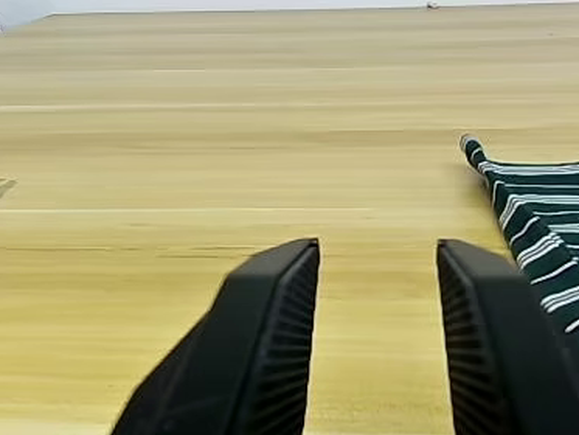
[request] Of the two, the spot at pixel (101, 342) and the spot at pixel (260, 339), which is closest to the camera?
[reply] spot at pixel (260, 339)
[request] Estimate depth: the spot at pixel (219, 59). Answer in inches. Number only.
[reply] 22.3
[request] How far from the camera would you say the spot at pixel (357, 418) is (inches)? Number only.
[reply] 6.9
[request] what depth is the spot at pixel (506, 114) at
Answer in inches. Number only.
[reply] 14.7
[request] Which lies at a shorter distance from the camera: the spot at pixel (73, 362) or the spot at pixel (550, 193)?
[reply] spot at pixel (73, 362)
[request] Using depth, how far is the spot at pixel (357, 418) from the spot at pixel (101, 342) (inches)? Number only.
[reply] 4.7
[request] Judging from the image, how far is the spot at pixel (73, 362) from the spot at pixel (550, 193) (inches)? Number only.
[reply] 10.2
